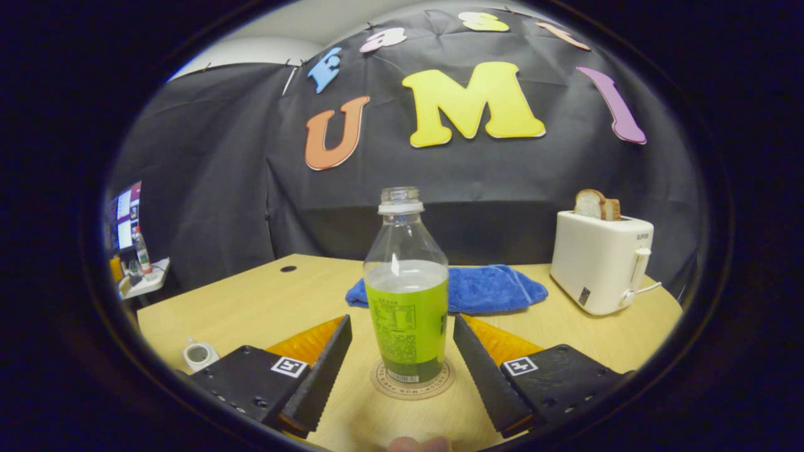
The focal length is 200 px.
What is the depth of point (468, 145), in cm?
43.0
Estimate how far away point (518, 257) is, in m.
0.438
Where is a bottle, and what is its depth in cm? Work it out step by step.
Position in the image: (406, 270)
Edge pixels: (365, 285), (446, 285)
Size in the image = 446 - 365 = 81 px
Physical size ≈ 5.4 cm
Depth = focal length × physical size / size in the image = 200 × 5.4 / 81 = 13.3 cm
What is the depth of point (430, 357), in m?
0.135
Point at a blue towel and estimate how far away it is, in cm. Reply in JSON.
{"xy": [490, 289], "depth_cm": 33.3}
